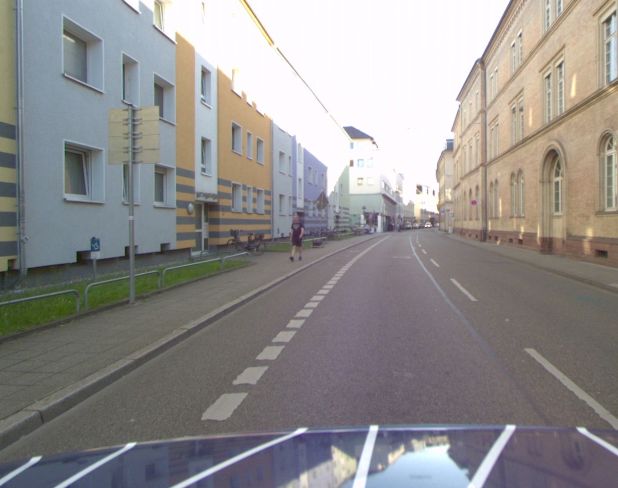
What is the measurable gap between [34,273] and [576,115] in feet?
56.5

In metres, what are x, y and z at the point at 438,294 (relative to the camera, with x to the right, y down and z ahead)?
(3.02, 1.14, 8.89)

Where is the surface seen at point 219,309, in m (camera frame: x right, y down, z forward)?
(-1.59, 1.22, 8.15)

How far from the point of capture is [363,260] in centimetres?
1703

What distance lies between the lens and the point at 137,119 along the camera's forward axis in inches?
298

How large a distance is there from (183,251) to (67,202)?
4841mm

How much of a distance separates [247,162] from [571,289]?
51.2ft

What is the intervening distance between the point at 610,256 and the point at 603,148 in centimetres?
371

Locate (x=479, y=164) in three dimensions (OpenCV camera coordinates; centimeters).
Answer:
(1370, -628, 3002)

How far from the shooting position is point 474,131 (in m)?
32.1

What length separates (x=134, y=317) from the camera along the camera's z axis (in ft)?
24.5

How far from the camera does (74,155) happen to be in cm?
1078

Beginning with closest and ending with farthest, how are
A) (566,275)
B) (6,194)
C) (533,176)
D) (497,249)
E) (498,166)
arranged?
(6,194) < (566,275) < (533,176) < (497,249) < (498,166)

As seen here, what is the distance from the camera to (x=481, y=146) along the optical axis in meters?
29.3

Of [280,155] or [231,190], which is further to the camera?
[280,155]

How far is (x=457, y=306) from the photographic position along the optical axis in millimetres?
7632

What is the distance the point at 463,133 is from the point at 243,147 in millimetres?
26144

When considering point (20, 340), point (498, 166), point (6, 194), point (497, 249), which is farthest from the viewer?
point (498, 166)

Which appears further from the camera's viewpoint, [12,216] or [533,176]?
[533,176]

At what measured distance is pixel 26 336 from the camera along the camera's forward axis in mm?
6233

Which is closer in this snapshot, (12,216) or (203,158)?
(12,216)

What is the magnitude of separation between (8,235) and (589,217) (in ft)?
53.7

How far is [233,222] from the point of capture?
19163 millimetres
